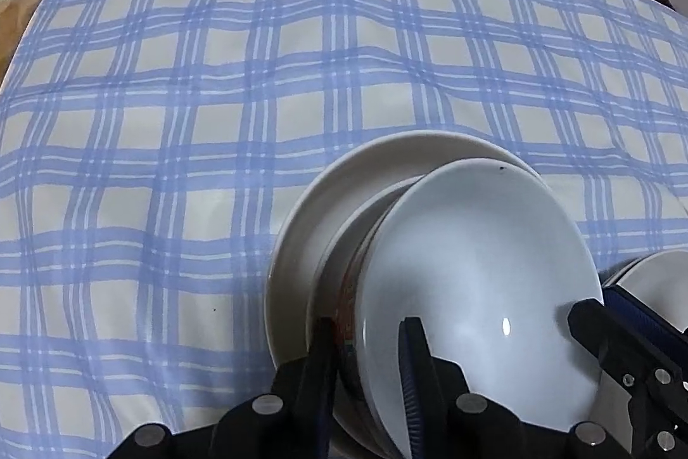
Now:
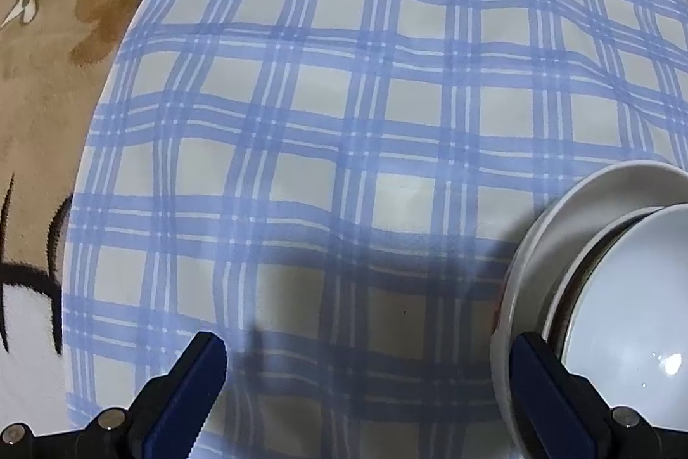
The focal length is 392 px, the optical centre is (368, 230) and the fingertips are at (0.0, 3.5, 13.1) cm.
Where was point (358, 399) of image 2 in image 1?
[190, 390]
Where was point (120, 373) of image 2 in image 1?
[13, 394]
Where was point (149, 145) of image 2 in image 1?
[13, 196]
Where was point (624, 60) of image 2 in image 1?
[431, 44]
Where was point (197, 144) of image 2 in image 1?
[44, 189]
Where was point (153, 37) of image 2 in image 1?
[14, 100]
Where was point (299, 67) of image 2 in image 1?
[124, 110]
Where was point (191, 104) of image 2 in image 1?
[40, 156]
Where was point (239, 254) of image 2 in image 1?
[77, 276]
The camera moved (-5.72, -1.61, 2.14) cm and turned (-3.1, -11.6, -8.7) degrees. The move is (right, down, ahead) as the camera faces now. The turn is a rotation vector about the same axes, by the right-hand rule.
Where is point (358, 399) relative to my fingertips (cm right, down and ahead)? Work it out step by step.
Same point in image 1: (190, 390)
Lens distortion: too large to triangulate
Estimated depth ≈ 15.4 cm
Right of the camera ≈ -0.4 cm
Down from the camera ≈ 7.1 cm
From the fingertips = (right, down, depth) − fingertips = (-0.4, 7.1, 15.4) − (0.0, 3.5, 13.1) = (-0.4, 3.6, 2.3) cm
Is that point where the fingertips would close? no
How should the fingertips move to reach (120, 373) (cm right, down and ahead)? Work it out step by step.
Same point in image 1: (13, 394)
Lens distortion: too large to triangulate
Estimated depth ≈ 15.9 cm
Right of the camera ≈ -12.5 cm
Down from the camera ≈ 7.2 cm
From the fingertips = (right, down, depth) − fingertips = (-12.5, 7.2, 15.9) − (0.0, 3.5, 13.1) = (-12.5, 3.7, 2.8) cm
Is that point where the fingertips would close? no
